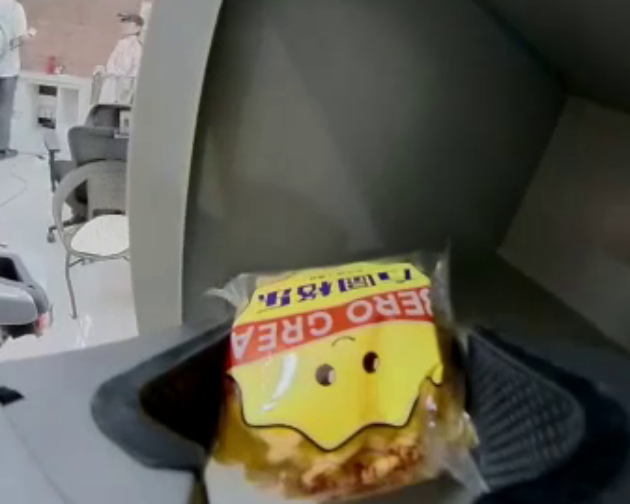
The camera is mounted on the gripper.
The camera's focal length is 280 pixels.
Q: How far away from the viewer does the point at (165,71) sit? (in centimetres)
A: The point at (165,71) is at a depth of 8.6 centimetres.
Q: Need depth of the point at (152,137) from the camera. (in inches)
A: The distance from the camera to the point at (152,137) is 3.9 inches.
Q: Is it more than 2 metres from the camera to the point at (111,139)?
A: No
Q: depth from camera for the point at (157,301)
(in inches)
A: From the viewpoint of this photo, the point at (157,301) is 6.0 inches away.
